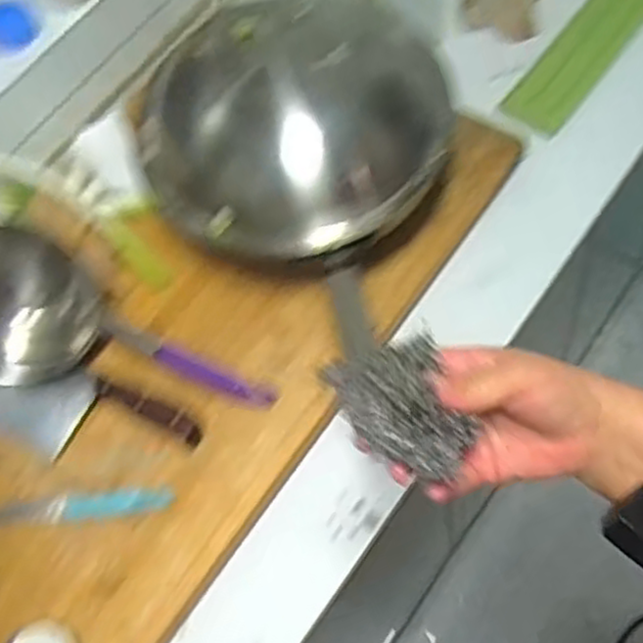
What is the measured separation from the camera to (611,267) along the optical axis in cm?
149.5

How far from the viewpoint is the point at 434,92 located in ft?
2.519

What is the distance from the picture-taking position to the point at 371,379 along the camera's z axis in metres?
0.366

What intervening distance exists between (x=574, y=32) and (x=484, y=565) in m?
0.880

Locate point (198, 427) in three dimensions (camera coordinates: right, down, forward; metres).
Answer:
(-0.115, 0.110, 0.732)

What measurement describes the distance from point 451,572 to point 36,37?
3.314 feet

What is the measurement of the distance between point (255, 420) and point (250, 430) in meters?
0.011

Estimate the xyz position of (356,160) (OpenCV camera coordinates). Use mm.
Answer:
(43, -146, 773)

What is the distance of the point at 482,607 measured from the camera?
129.3 cm

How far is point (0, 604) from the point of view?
679 millimetres

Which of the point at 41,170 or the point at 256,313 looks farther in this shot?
the point at 41,170

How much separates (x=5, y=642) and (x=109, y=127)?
1.842 ft

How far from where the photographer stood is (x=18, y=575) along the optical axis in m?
0.689

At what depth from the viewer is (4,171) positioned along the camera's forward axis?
2.865 ft

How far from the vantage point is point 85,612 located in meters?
0.661

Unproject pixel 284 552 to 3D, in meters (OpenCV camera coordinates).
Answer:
(-0.034, 0.226, 0.687)

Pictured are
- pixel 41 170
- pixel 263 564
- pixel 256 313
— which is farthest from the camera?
pixel 41 170

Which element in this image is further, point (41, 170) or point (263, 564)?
point (41, 170)

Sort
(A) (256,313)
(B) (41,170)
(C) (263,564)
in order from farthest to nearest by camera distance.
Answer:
(B) (41,170), (A) (256,313), (C) (263,564)

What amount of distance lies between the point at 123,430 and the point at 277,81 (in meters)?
0.354

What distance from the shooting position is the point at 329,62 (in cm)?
73.1

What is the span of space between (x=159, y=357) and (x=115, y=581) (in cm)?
21.8
